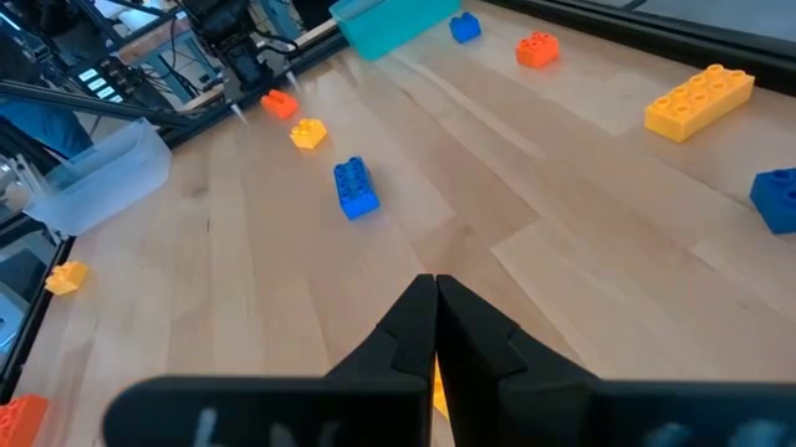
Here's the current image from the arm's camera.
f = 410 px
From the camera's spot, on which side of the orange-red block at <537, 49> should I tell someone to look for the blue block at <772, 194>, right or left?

Right

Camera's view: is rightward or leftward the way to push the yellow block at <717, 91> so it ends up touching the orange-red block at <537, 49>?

Leftward

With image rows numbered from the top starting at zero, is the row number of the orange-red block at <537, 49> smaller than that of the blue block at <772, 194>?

Yes

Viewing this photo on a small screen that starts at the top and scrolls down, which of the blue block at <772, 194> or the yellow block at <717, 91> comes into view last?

The blue block

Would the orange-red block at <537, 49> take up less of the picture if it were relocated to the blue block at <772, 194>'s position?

No

